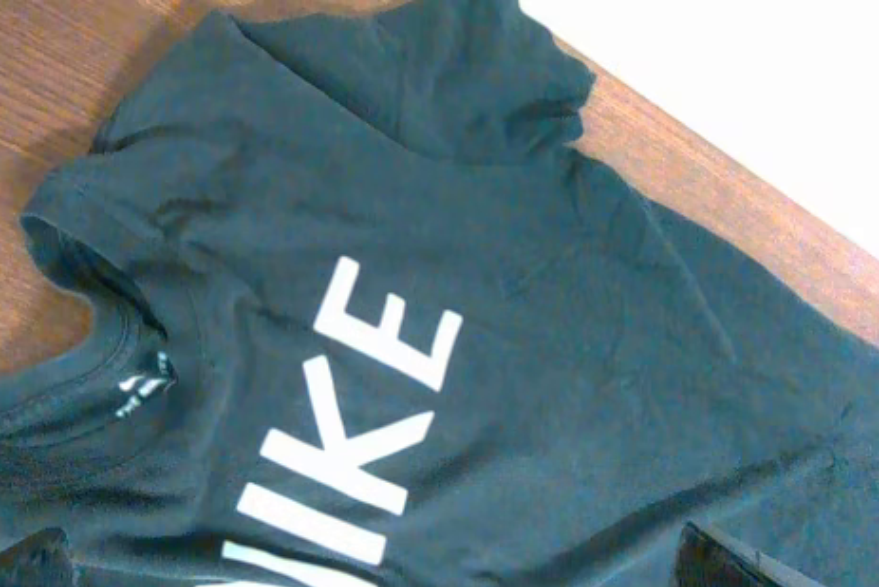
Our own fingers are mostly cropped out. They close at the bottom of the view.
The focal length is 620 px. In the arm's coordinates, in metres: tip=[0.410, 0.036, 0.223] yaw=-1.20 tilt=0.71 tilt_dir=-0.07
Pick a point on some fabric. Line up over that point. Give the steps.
Fabric: at (439, 371)
Going straight down, the gripper lands at: (217, 485)
Error right in the image ≈ 0.123 m
Error up in the image ≈ 0.064 m
Image right, in the arm's axes = (cos(yaw), sin(yaw)) = (cos(-1.20), sin(-1.20)) = (0.362, -0.932)
Image up, in the arm's axes = (-sin(yaw), cos(yaw)) = (0.932, 0.362)
Move = error right * image right + error up * image up = 0.123 * (0.362, -0.932) + 0.064 * (0.932, 0.362) = (0.104, -0.091) m
Target = tip + move = (0.410, 0.036) + (0.104, -0.091) = (0.514, -0.055) m
Distance to move = sqrt(0.104^2 + (-0.091)^2) = 0.138 m
Lined up before moving (within 0.02 m)? 0.138 >= 0.02, so no
